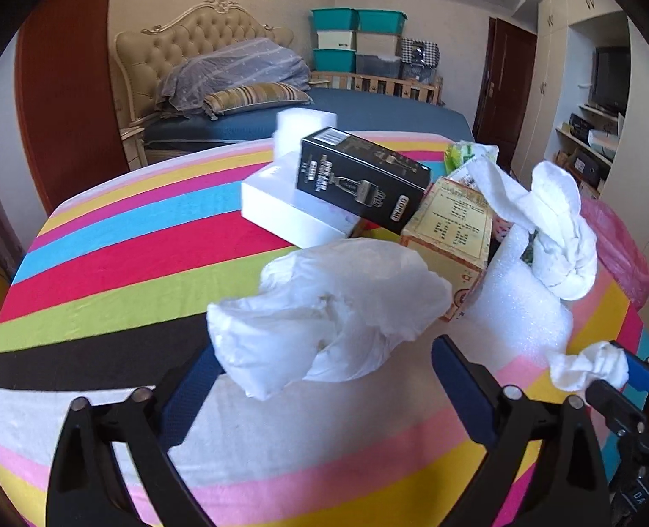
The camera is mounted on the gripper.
1. How much distance separates the camera from the striped table at (x=138, y=252)?
Looks like 0.197 meters.
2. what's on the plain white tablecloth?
the cloth isn't plain white, it has multicoloured stripes; boxes and crumpled white plastic are on it
3. What distance separates the crumpled white plastic bag at (x=329, y=311) from the camera?
Estimated at 0.099 meters.
4. How distant is the white box at (x=282, y=205) from the crumpled white plastic bag at (x=329, y=311)?
Close to 0.102 meters.
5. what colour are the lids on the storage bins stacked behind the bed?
teal
6. Does the black box at (x=363, y=180) fall at a range of less than 0.33 meters from the camera? True or false?
True
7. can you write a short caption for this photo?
boxes and crumpled white plastic sit on a colourful table in a bedroom, with robot grippers in the foreground.
